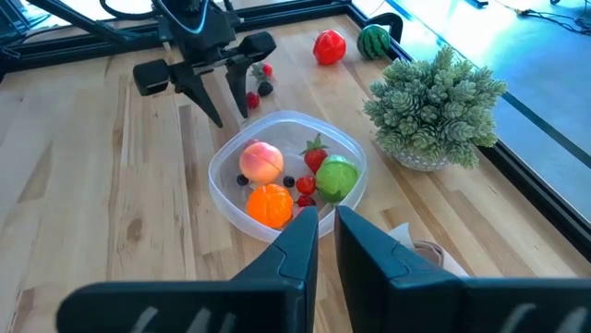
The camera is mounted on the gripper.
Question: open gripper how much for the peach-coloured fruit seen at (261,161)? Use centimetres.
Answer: About 5.7 centimetres

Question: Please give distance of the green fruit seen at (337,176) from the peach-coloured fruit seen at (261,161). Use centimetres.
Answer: About 9.9 centimetres

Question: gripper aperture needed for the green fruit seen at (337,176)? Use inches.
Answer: About 1.9 inches

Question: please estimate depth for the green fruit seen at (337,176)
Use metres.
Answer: About 0.372 metres

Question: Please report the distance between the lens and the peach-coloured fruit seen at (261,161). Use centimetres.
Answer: About 39.0 centimetres

